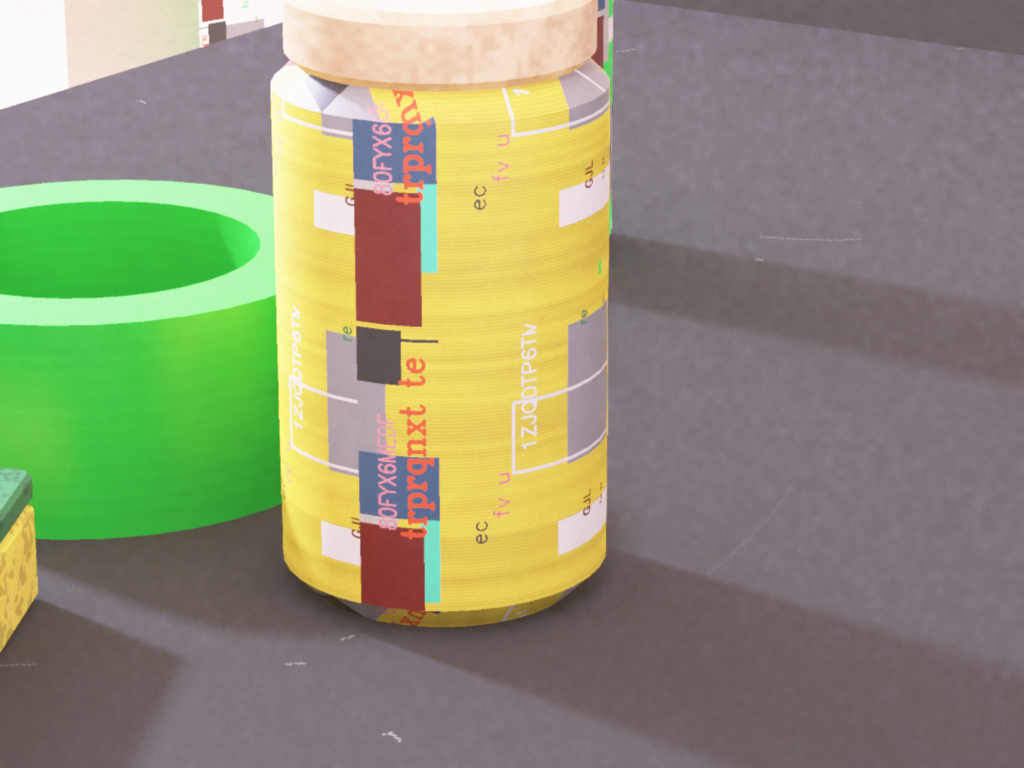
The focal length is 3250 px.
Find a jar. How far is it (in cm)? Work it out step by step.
Pixel: (442, 304)
Edge pixels: (277, 313), (607, 313)
Span in the image = 607 − 277 = 330 px
Physical span ≈ 6.5 cm
Distance = focal length × physical span ÷ span in the image = 3250 × 6.5 ÷ 330 = 64.0 cm
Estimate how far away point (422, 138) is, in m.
0.608
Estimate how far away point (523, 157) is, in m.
0.614
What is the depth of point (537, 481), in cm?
63.7
